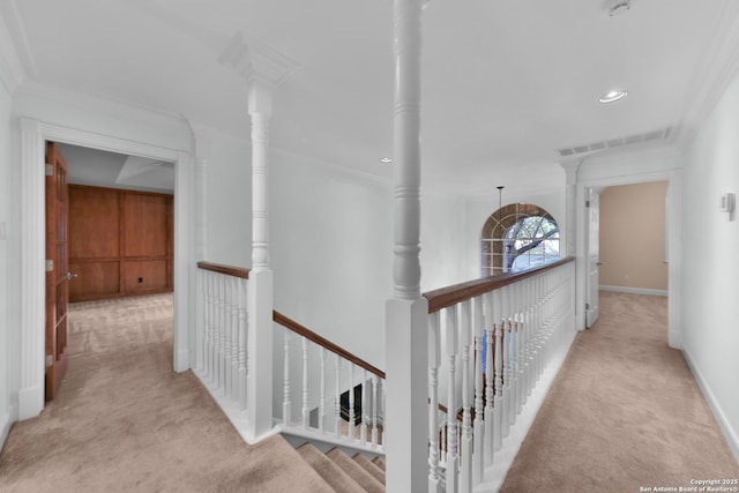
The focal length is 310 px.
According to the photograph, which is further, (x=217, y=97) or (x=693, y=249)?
(x=693, y=249)

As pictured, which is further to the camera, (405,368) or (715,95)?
(715,95)

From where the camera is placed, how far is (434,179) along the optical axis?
527cm

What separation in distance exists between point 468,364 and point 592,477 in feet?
3.05

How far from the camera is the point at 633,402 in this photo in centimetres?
220

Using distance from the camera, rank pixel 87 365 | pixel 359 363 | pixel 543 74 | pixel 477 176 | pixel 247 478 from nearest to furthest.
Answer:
pixel 247 478
pixel 543 74
pixel 359 363
pixel 87 365
pixel 477 176

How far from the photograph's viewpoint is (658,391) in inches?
91.7

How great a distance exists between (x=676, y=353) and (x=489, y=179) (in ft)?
10.9

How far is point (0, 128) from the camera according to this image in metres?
1.85

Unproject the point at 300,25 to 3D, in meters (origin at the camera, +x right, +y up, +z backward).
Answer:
(-0.35, 1.11, -1.56)

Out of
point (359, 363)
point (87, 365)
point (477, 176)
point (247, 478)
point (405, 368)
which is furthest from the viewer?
point (477, 176)

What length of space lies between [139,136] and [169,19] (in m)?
1.41

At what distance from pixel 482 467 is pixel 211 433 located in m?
1.57

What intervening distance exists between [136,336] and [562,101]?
5.03 meters

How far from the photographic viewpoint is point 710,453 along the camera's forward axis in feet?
5.54

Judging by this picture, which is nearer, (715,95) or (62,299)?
(715,95)

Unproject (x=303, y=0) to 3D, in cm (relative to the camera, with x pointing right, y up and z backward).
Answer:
(-30, 111, -139)

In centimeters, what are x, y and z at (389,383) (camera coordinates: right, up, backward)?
(7, -48, -108)

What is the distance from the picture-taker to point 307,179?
13.0 feet

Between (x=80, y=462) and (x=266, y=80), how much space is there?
2.38 metres

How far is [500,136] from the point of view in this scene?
3.20 m

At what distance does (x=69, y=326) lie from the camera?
13.7ft

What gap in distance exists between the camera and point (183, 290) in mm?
2758
